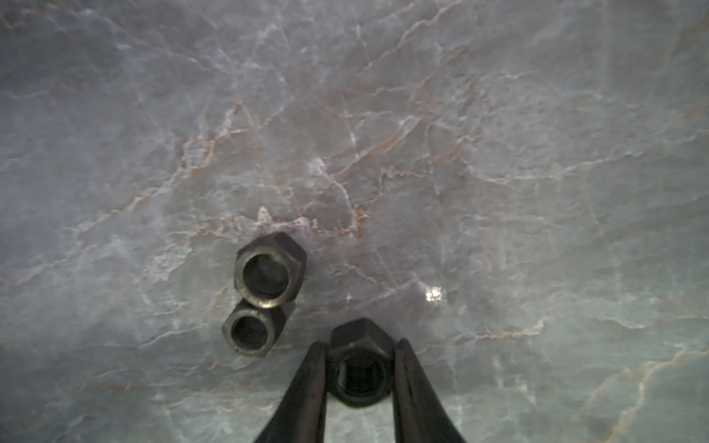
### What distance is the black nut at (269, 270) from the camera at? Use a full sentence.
Measured from the camera, the black nut at (269, 270) is 8.6 cm away.

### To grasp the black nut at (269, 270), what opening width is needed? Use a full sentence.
The black nut at (269, 270) has a width of 2.1 cm.

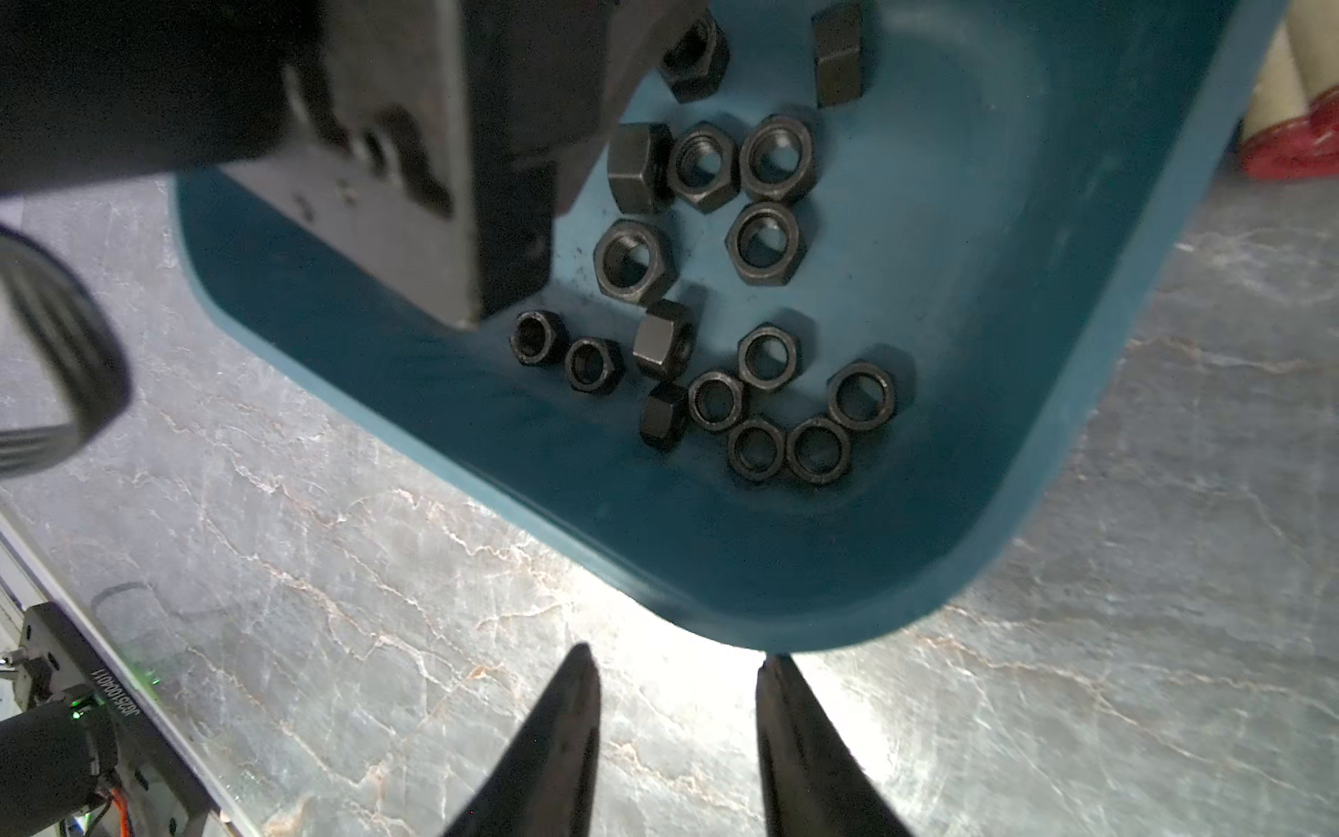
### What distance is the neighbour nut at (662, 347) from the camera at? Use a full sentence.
Measured from the camera, the neighbour nut at (662, 347) is 14.0 cm away.

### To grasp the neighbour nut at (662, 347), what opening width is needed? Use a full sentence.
The neighbour nut at (662, 347) has a width of 1.8 cm.

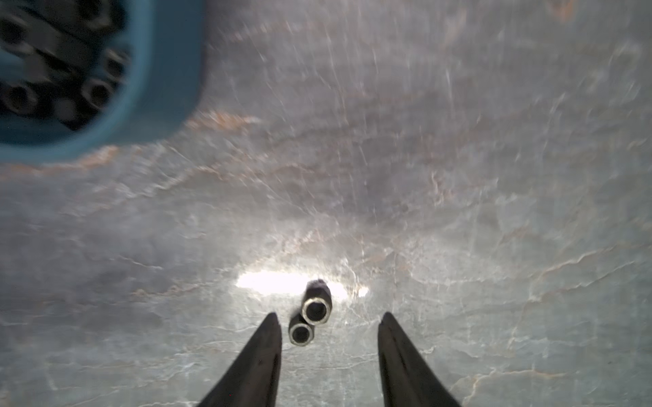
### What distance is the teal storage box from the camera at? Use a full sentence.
Measured from the camera, the teal storage box is 10.1 cm away.

